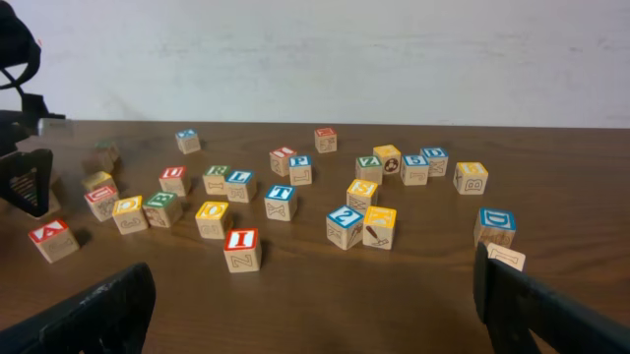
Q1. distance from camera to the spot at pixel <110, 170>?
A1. about 0.504 meters

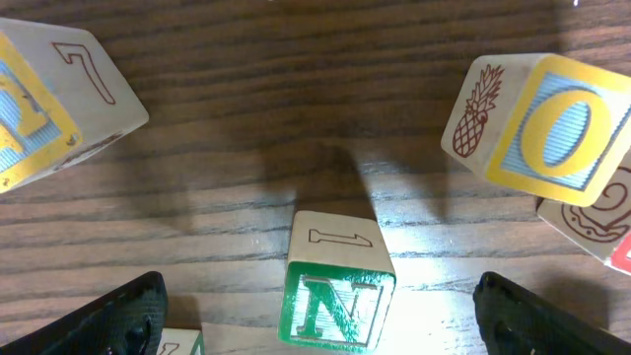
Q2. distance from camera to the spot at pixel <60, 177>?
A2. about 0.109 meters

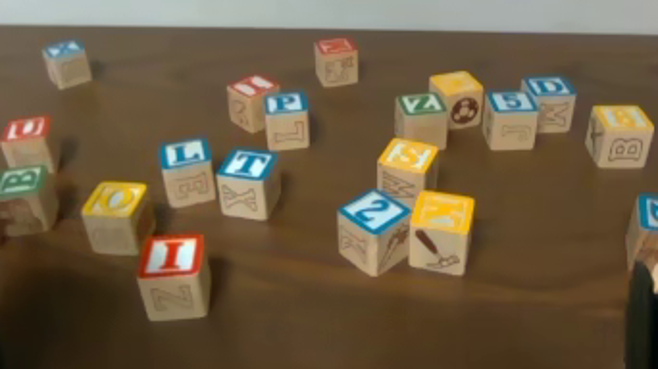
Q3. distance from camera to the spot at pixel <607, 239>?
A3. about 0.358 meters

